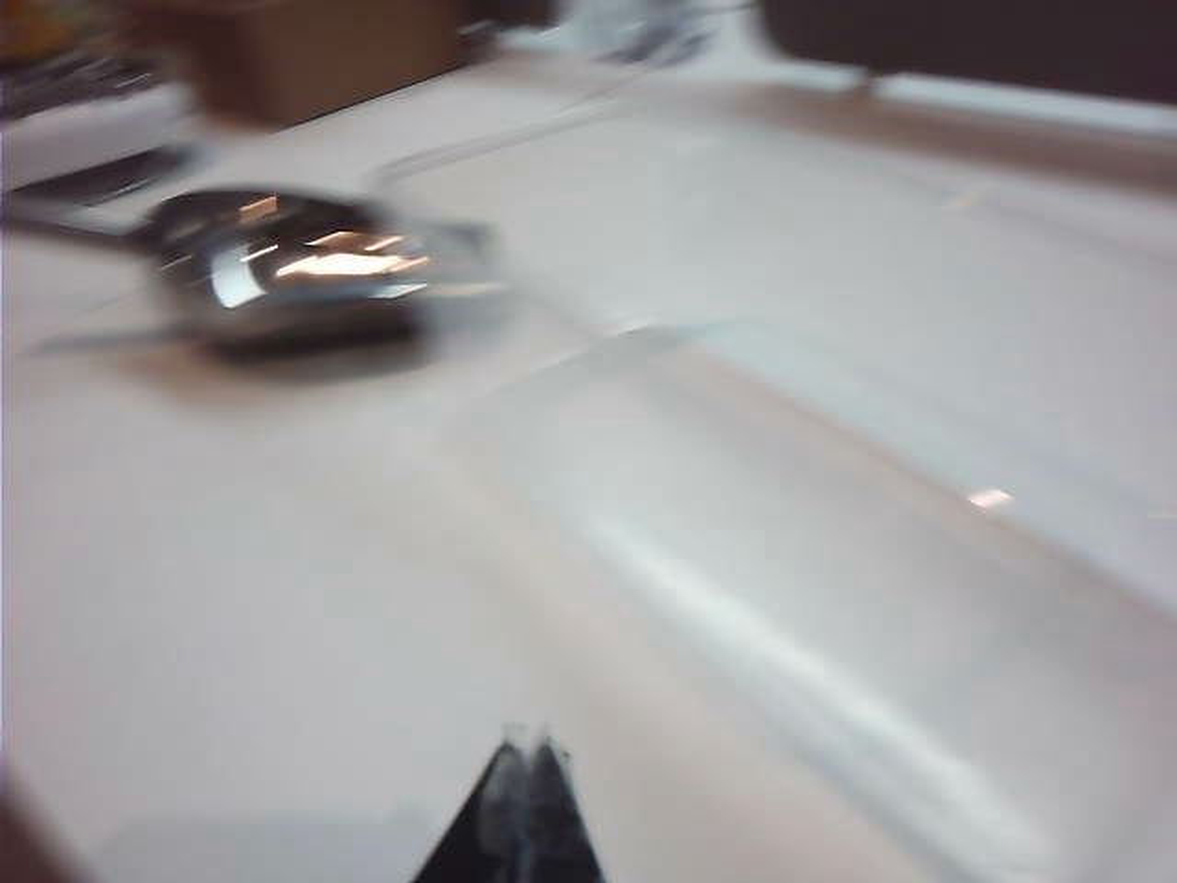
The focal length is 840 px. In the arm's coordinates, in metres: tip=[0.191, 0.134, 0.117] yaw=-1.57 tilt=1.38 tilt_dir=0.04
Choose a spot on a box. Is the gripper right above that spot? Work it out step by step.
Box: at (826, 552)
Going straight down, the gripper lands: below the image
Error right in the image ≈ 0.074 m
Error up in the image ≈ 0.145 m
Image right, in the arm's axes = (cos(yaw), sin(yaw)) = (cos(-1.57), sin(-1.57)) = (0.001, -1.000)
Image up, in the arm's axes = (-sin(yaw), cos(yaw)) = (1.000, 0.001)
Move = error right × image right + error up × image up = 0.074 × (0.001, -1.000) + 0.145 × (1.000, 0.001) = (0.145, -0.074) m
New position = tip + move = (0.191, 0.134) + (0.145, -0.074) = (0.336, 0.060) m
Length of the move = √(0.145² + (-0.074)²) = 0.163 m
Lined up (within 0.02 m)? 0.163 ≥ 0.02, so no
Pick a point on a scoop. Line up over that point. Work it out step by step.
Scoop: at (304, 269)
Going straight down, the gripper lands: below the image
Error right in the image ≈ -0.136 m
Error up in the image ≈ 0.296 m
Image right, in the arm's axes = (cos(yaw), sin(yaw)) = (cos(-1.57), sin(-1.57)) = (0.001, -1.000)
Image up, in the arm's axes = (-sin(yaw), cos(yaw)) = (1.000, 0.001)
Move = error right × image right + error up × image up = -0.136 × (0.001, -1.000) + 0.296 × (1.000, 0.001) = (0.296, 0.136) m
New position = tip + move = (0.191, 0.134) + (0.296, 0.136) = (0.487, 0.270) m
Length of the move = √(0.296² + 0.136²) = 0.326 m
Lined up already (within 0.02 m)? 0.326 ≥ 0.02, so no
